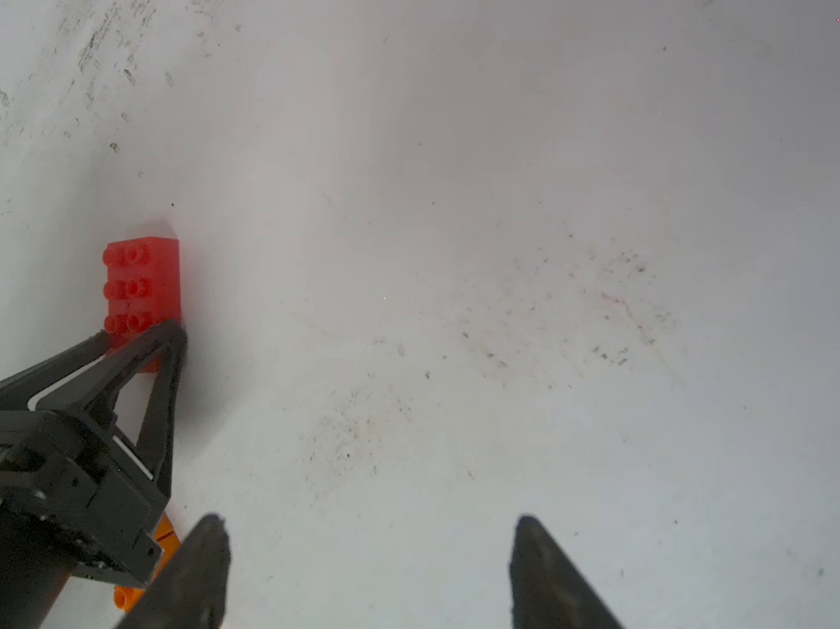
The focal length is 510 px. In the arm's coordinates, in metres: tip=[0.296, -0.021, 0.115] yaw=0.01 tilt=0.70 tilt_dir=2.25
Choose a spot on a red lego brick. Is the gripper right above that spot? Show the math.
Red lego brick: pixel (143, 265)
Going straight down, the gripper lands at: (498, 414)
Gap right in the picture ≈ -0.175 m
Gap up in the picture ≈ 0.055 m
Picture right, in the arm's axes = (cos(yaw), sin(yaw)) = (cos(0.01), sin(0.01)) = (1.000, 0.010)
Picture up, in the arm's axes = (-sin(yaw), cos(yaw)) = (-0.010, 1.000)
Move = gap right × picture right + gap up × picture up = -0.175 × (1.000, 0.010) + 0.055 × (-0.010, 1.000) = (-0.176, 0.053) m
New position = tip + move = (0.296, -0.021) + (-0.176, 0.053) = (0.120, 0.032) m
Length of the move = √((-0.176)² + 0.053²) = 0.184 m
Lined up (within 0.02 m)? 0.184 ≥ 0.02, so no
